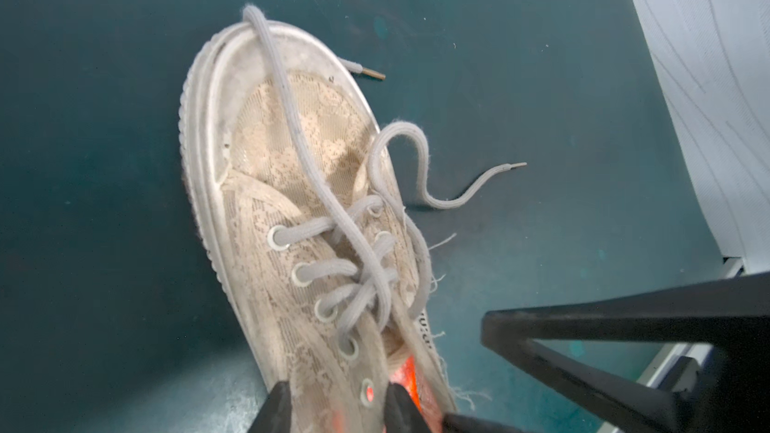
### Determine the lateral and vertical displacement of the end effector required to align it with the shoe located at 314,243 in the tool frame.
To line the gripper up with the shoe located at 314,243 in its own frame, it should move 1.0cm left and 3.3cm up.

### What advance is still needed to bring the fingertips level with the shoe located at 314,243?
The fingertips would draw even with the shoe located at 314,243 after a forward move of 3.8cm.

